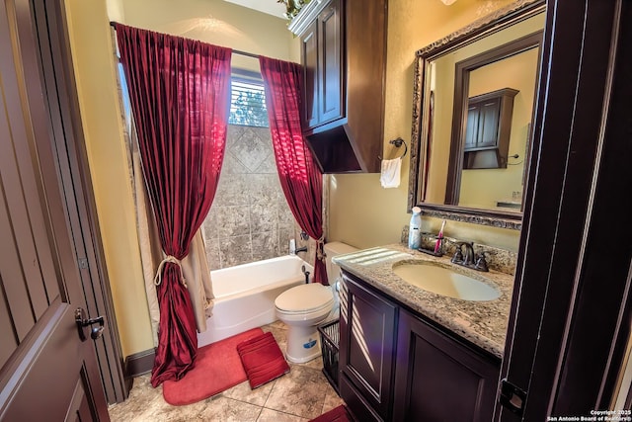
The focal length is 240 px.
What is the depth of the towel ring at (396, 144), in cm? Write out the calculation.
Opposite edges: (378, 155), (405, 155)
Real size ≈ 17.5 cm
Size in pixels = 405 - 378 = 27 px
Depth = focal length * real size / size in pixels = 240 * 17.5 / 27 = 155.6 cm
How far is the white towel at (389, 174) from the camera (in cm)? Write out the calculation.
Opposite edges: (391, 158), (390, 188)
Real size ≈ 19.7 cm
Size in pixels = sqrt((391 - 390)^2 + (188 - 158)^2) = 30 px
Depth = focal length * real size / size in pixels = 240 * 19.7 / 30 = 157.6 cm
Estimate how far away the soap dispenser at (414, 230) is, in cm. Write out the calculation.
Opposite edges: (416, 206), (414, 249)
Real size ≈ 26.3 cm
Size in pixels = sqrt((416 - 414)^2 + (249 - 206)^2) = 43 px
Depth = focal length * real size / size in pixels = 240 * 26.3 / 43 = 146.8 cm
